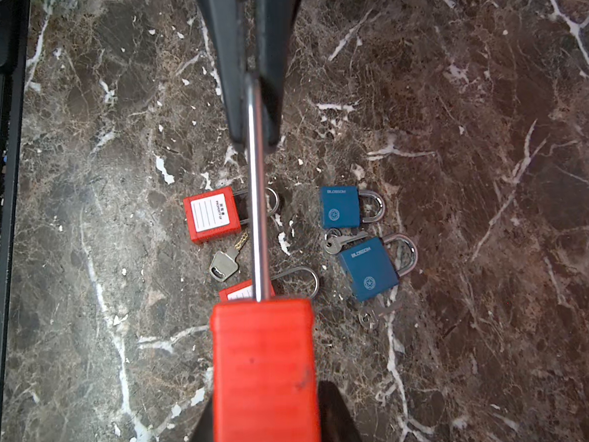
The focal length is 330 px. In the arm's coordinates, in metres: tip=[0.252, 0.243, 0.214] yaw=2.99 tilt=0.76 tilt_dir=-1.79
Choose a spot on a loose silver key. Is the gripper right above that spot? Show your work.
Loose silver key: at (224, 265)
Where the gripper would land: (267, 400)
Gap right in the image ~ -0.026 m
Gap up in the image ~ 0.063 m
Image right, in the arm's axes = (cos(yaw), sin(yaw)) = (cos(2.99), sin(2.99)) = (-0.989, 0.151)
Image up, in the arm's axes = (-sin(yaw), cos(yaw)) = (-0.151, -0.989)
Move = gap right * image right + gap up * image up = -0.026 * (-0.989, 0.151) + 0.063 * (-0.151, -0.989) = (0.016, -0.066) m
Target = tip + move = (0.252, 0.243) + (0.016, -0.066) = (0.268, 0.177) m
Distance to move = sqrt(0.016**2 + (-0.066)**2) = 0.068 m
Lined up (within 0.02 m)? 0.068 >= 0.02, so no
